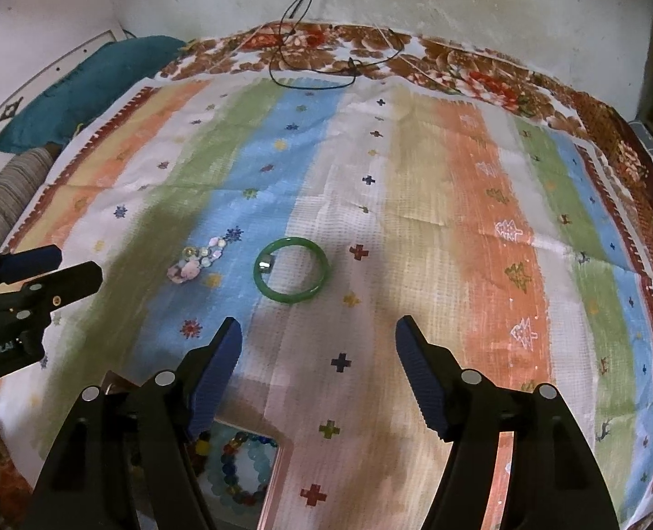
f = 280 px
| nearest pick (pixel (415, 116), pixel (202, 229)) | pixel (202, 229) |
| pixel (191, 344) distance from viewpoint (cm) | 23 |
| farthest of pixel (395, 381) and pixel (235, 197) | pixel (235, 197) |
